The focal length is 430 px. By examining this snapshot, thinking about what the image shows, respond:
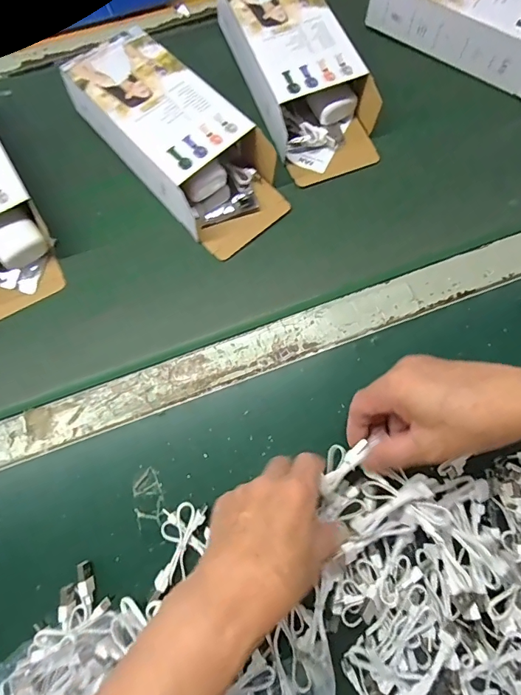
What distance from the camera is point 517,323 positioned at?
15.24 inches

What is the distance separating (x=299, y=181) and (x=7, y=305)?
1.039 feet

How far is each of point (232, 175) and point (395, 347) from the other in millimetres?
242

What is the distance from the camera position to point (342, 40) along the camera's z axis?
0.44 m

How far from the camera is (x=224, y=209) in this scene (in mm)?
442

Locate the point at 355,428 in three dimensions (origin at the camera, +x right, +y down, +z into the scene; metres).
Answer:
(0.073, 0.062, 0.331)

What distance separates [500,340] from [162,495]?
1.050ft

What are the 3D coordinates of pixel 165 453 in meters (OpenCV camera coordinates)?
(-0.080, 0.089, 0.363)

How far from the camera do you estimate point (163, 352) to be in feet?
1.31

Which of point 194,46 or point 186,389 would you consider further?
point 194,46

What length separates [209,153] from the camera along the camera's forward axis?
409mm

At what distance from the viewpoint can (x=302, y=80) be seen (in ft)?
1.41

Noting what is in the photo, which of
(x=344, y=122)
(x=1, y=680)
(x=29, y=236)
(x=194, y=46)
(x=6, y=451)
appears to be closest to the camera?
(x=1, y=680)

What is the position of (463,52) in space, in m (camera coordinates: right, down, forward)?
(0.223, -0.324, 0.475)

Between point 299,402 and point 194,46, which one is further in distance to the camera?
point 194,46

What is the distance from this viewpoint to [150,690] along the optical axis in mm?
199

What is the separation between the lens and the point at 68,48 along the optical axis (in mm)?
517

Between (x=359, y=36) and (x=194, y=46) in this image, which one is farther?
(x=194, y=46)

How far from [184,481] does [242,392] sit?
0.09 meters

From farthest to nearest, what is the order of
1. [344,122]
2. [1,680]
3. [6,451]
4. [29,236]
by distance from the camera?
[344,122]
[29,236]
[6,451]
[1,680]

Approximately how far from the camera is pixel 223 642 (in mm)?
210

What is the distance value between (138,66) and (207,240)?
19.4 cm

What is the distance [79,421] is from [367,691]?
11.91 inches
